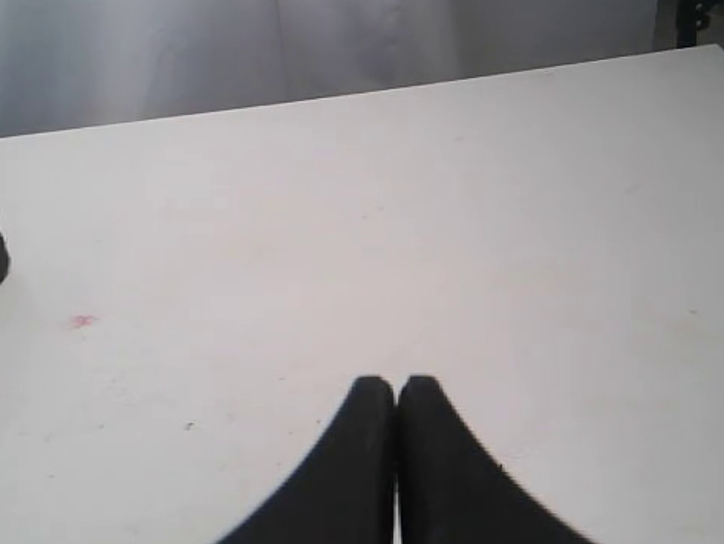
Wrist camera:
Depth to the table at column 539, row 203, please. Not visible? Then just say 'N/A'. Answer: 490 millimetres.
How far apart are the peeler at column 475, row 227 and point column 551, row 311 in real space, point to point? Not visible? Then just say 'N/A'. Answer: N/A
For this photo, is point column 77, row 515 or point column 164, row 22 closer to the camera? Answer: Point column 77, row 515.
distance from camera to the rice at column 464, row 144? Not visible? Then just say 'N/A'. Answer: N/A
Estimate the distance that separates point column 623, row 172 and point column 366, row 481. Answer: 467 millimetres.
